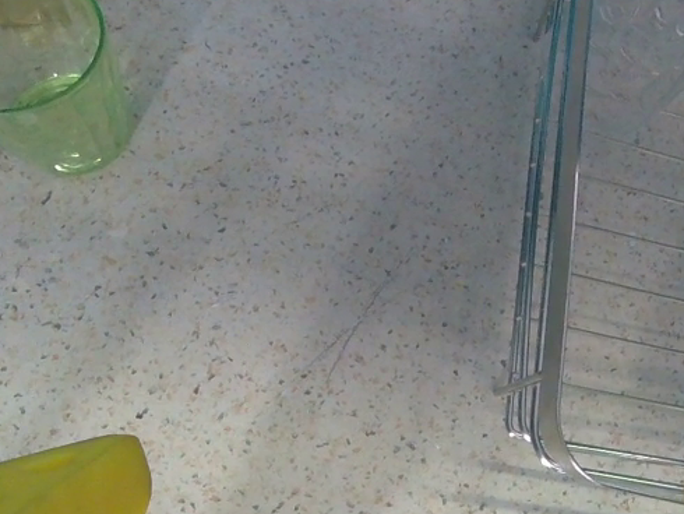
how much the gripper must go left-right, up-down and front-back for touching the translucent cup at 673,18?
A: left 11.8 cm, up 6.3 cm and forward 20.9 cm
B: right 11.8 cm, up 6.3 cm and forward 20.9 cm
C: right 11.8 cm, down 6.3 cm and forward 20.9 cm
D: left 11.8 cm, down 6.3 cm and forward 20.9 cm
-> B
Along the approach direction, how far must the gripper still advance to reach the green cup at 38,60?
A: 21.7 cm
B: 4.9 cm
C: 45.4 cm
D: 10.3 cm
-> A
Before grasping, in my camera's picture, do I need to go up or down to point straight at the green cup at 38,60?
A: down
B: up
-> B
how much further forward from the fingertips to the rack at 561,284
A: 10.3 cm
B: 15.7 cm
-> A
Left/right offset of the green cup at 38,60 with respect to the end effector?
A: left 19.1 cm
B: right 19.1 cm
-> A
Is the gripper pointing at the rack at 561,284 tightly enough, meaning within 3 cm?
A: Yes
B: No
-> B
